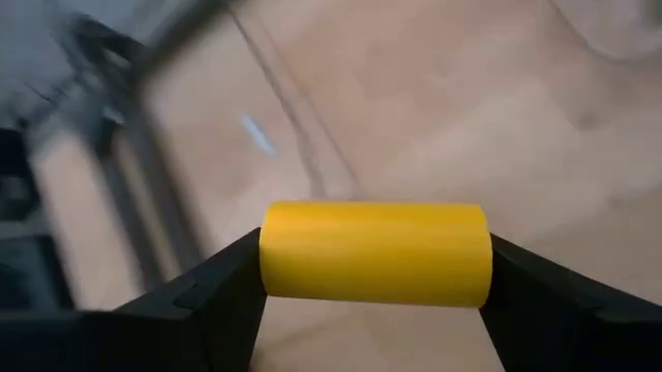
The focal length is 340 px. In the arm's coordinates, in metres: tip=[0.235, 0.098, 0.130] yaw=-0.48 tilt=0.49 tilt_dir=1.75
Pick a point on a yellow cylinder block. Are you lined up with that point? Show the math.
Yellow cylinder block: at (374, 253)
Where the gripper would land: (364, 248)
Gap right in the picture ≈ 0.008 m
Gap up in the picture ≈ 0.002 m
Picture right, in the arm's axes = (cos(yaw), sin(yaw)) = (cos(-0.48), sin(-0.48)) = (0.887, -0.462)
Picture up, in the arm's axes = (-sin(yaw), cos(yaw)) = (0.462, 0.887)
Move = gap right · picture right + gap up · picture up = 0.008 · (0.887, -0.462) + 0.002 · (0.462, 0.887) = (0.008, -0.002) m
Target = tip + move = (0.235, 0.098) + (0.008, -0.002) = (0.243, 0.096) m
Distance to move = √(0.008² + (-0.002)²) = 0.008 m
Lined up (within 0.02 m)? 0.008 < 0.02, so yes
